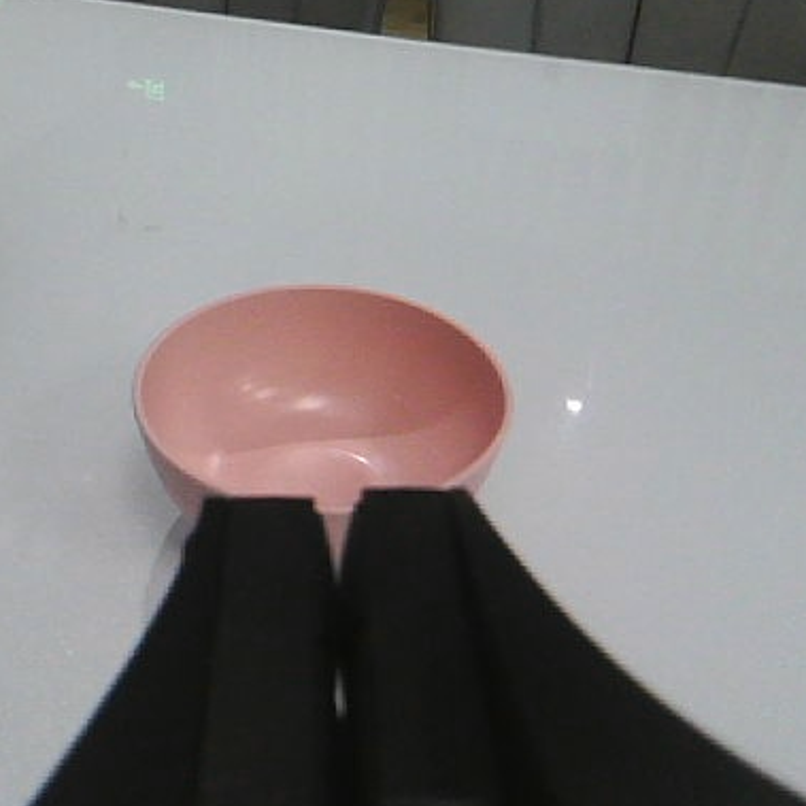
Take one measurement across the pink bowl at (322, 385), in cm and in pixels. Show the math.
Real span ≈ 13.4 cm
Edge pixels: (142, 363), (491, 463)
Span in the image = √((491 - 142)² + (463 - 363)²) = 363 px
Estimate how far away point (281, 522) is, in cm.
10.4
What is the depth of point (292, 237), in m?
0.597
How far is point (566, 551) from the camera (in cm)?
39.4
